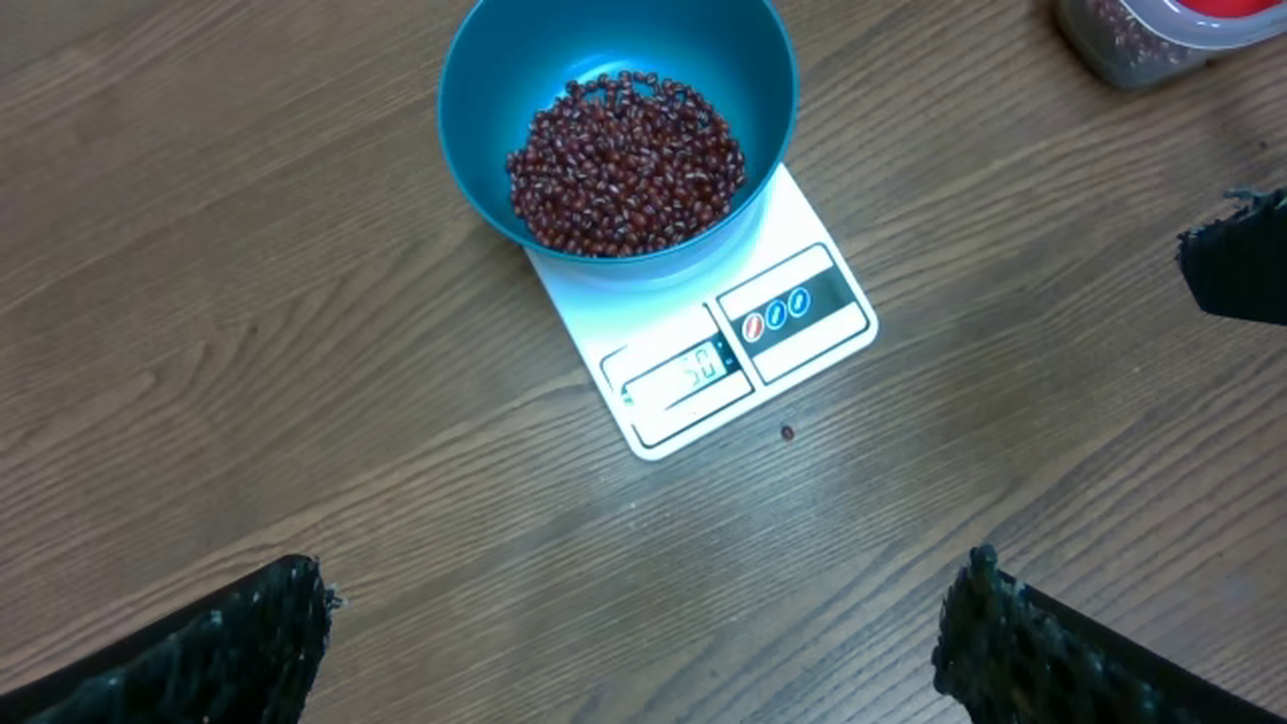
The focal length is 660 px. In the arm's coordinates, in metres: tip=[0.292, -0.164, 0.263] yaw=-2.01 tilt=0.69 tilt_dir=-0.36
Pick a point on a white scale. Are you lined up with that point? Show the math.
White scale: at (708, 324)
Where the gripper would land if lowered straight down: (675, 538)
Gap right in the picture ≈ 0.019 m
Gap up in the picture ≈ 0.115 m
Picture right, in the arm's axes = (cos(yaw), sin(yaw)) = (cos(-2.01), sin(-2.01)) = (-0.425, -0.905)
Picture up, in the arm's axes = (-sin(yaw), cos(yaw)) = (0.905, -0.425)
Move = gap right × picture right + gap up × picture up = 0.019 × (-0.425, -0.905) + 0.115 × (0.905, -0.425) = (0.096, -0.066) m
Goal = tip + move = (0.292, -0.164) + (0.096, -0.066) = (0.388, -0.230) m
Distance to move = √(0.096² + (-0.066)²) = 0.116 m
Lined up (within 0.02 m)? 0.116 ≥ 0.02, so no
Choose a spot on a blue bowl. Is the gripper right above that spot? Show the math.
Blue bowl: at (533, 43)
Where the gripper would land if lowered straight down: (675, 538)
Gap right in the picture ≈ -0.073 m
Gap up in the picture ≈ 0.259 m
Picture right, in the arm's axes = (cos(yaw), sin(yaw)) = (cos(-2.01), sin(-2.01)) = (-0.425, -0.905)
Picture up, in the arm's axes = (-sin(yaw), cos(yaw)) = (0.905, -0.425)
Move = gap right × picture right + gap up × picture up = -0.073 × (-0.425, -0.905) + 0.259 × (0.905, -0.425) = (0.265, -0.044) m
Goal = tip + move = (0.292, -0.164) + (0.265, -0.044) = (0.557, -0.208) m
Distance to move = √(0.265² + (-0.044)²) = 0.269 m
Lined up (within 0.02 m)? 0.269 ≥ 0.02, so no
